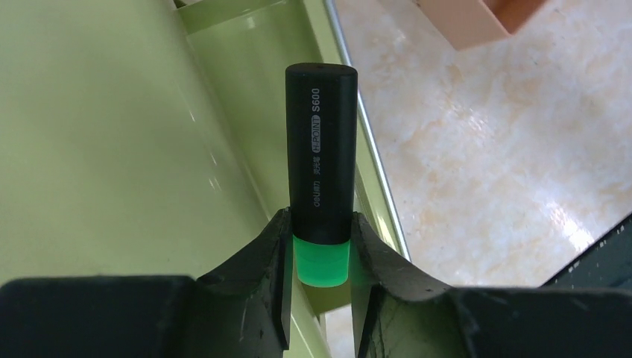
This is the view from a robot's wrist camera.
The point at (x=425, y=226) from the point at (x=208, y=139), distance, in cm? 28.9
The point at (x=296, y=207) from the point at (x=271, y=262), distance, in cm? 4.3
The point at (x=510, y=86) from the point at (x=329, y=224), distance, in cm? 31.6
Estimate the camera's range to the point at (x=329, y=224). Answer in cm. 12.6
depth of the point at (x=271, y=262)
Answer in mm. 87
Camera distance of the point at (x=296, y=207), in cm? 12.8
